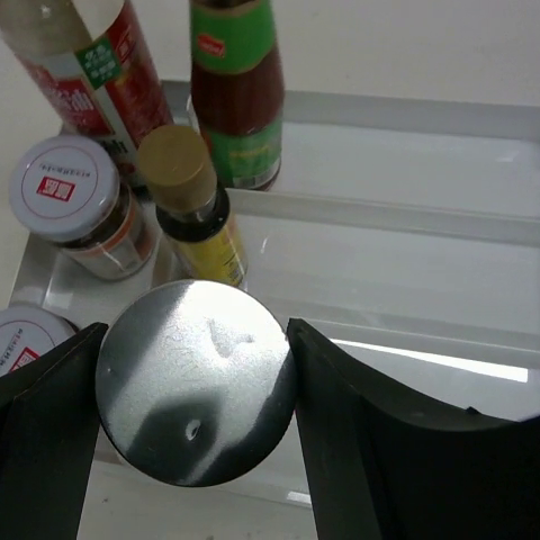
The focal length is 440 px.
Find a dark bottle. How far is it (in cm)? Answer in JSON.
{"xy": [237, 79], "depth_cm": 20.9}
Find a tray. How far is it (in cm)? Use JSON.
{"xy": [410, 231], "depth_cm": 30.6}
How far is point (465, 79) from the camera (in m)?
0.336
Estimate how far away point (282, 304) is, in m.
0.302
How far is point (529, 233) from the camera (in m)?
0.288
